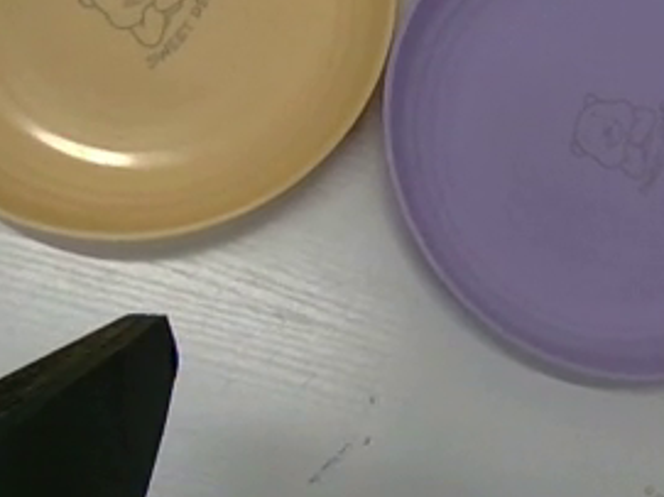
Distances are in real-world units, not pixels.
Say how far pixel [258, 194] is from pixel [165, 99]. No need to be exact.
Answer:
roughly 55 millimetres
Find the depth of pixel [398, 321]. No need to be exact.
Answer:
roughly 374 millimetres
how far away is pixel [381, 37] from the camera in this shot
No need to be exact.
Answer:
roughly 372 millimetres
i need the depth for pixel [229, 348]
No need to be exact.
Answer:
roughly 371 millimetres
